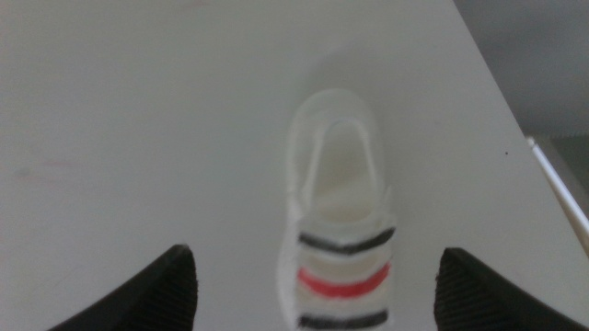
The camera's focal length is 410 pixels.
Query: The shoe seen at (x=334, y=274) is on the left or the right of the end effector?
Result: Right.
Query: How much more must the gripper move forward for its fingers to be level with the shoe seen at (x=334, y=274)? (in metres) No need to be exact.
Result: 0.05 m.
